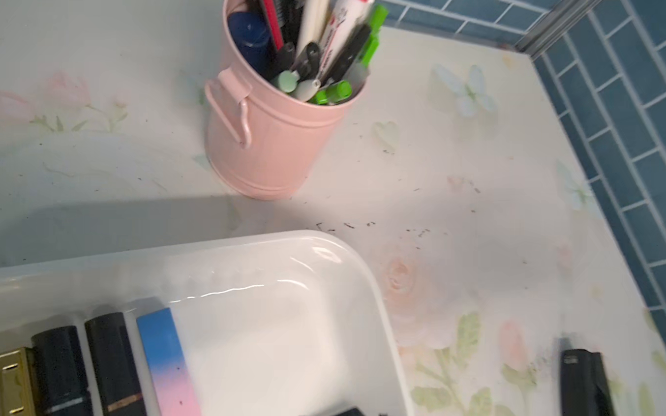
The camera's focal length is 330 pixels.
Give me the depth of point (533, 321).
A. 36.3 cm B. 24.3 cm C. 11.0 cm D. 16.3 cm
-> A
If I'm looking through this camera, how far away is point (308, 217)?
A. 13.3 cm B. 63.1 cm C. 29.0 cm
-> C
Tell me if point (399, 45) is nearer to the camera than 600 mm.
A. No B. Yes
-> B
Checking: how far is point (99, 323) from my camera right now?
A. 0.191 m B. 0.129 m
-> A
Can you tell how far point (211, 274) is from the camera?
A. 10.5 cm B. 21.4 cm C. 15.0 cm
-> B
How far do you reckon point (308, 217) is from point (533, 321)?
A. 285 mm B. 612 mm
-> A
